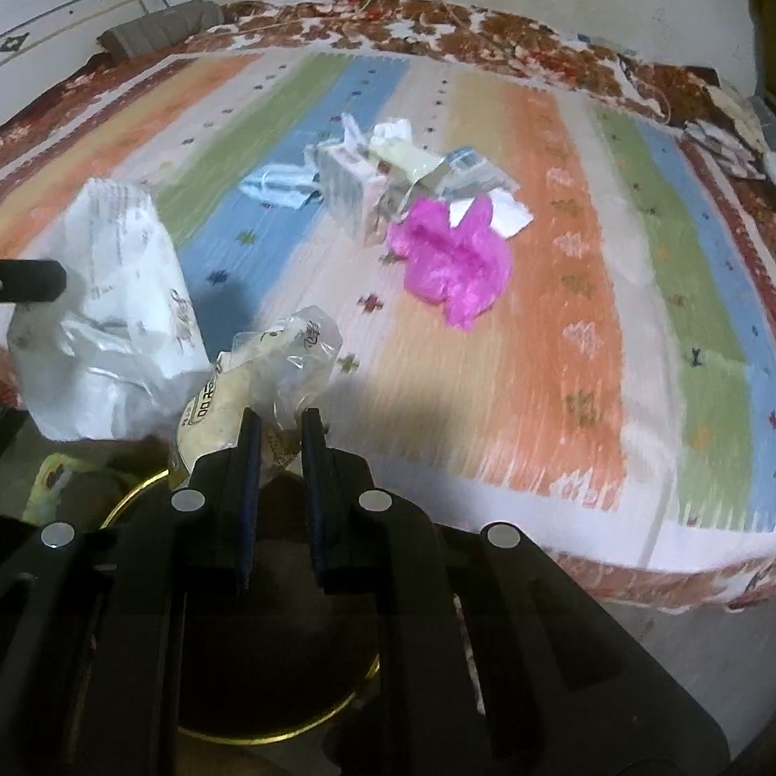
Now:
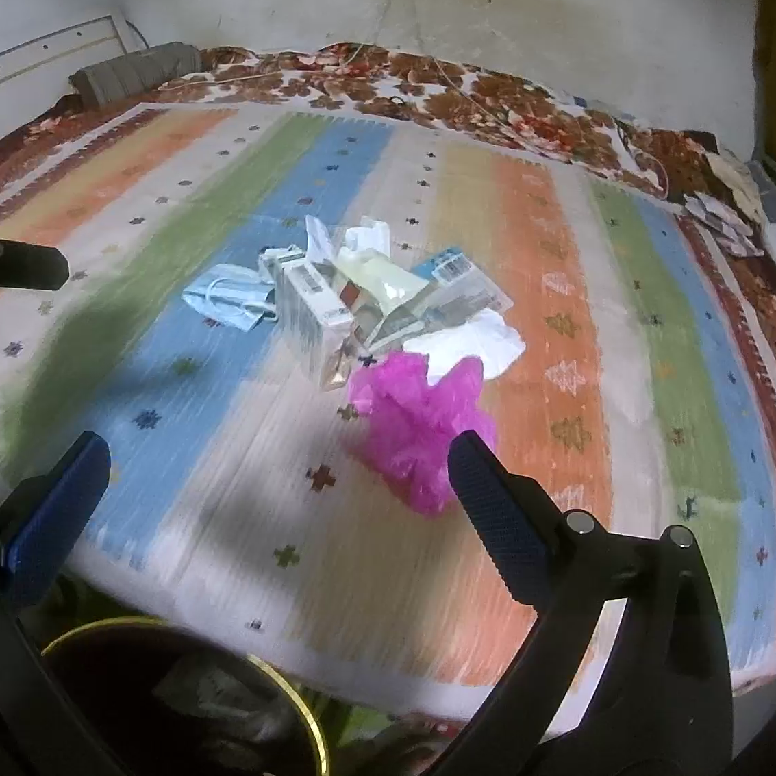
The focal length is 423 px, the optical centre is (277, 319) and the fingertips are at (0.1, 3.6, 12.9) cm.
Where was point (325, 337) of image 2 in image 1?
[365, 195]
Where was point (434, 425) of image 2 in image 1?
[459, 244]
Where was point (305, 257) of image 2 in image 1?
[343, 142]
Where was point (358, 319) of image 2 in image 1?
[390, 191]
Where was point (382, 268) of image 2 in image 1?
[407, 150]
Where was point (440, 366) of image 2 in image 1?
[459, 213]
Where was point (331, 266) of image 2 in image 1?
[365, 149]
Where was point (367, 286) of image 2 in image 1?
[396, 162]
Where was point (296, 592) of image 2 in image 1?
[358, 393]
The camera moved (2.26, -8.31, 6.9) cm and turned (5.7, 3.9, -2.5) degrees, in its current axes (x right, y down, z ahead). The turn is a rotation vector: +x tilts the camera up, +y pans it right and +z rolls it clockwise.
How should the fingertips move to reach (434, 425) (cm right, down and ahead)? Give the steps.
Same point in image 1: (459, 244)
Lens distortion: too large to triangulate
Depth ≈ 23.1 cm
Right of the camera ≈ 9.2 cm
Down from the camera ≈ 6.2 cm
From the fingertips = (right, down, depth) − fingertips = (9.2, 6.2, 23.1) − (0.1, 3.6, 12.9) = (9.1, 2.6, 10.2) cm
Would closing now pinch that exact spot? no
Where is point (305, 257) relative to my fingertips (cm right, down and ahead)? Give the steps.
Same point in image 1: (343, 142)
Lens distortion: too large to triangulate
Depth ≈ 34.8 cm
Right of the camera = (x − centre x) × depth ÷ focal length = (305 − 277) × 34.8 ÷ 423 = 2.3 cm
Down from the camera = (y − centre y) × depth ÷ focal length = (257 − 319) × 34.8 ÷ 423 = -5.1 cm
From the fingertips = (right, down, depth) − fingertips = (2.3, -5.1, 34.8) − (0.1, 3.6, 12.9) = (2.2, -8.7, 21.9) cm
Would closing now pinch that exact spot? no
